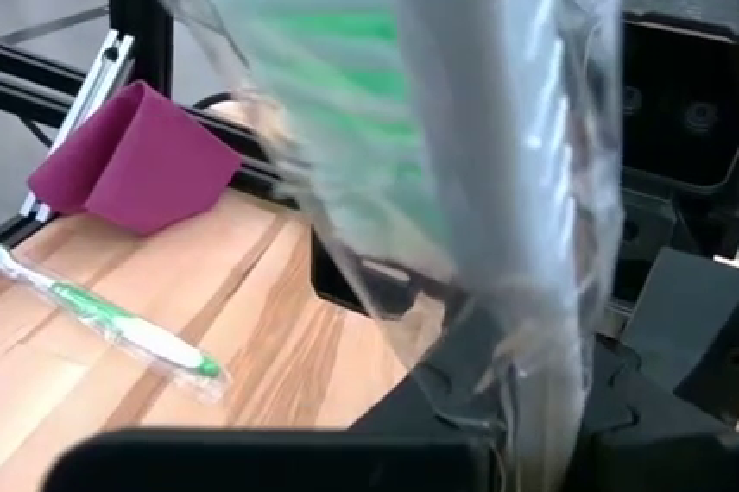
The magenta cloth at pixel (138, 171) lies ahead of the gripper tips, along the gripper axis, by 28.6 centimetres.
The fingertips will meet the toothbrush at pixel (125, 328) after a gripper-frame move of 21.1 centimetres left, 12.6 centimetres down and 19.9 centimetres forward.
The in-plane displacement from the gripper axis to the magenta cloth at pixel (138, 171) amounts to 23.3 centimetres left and 5.1 centimetres down.
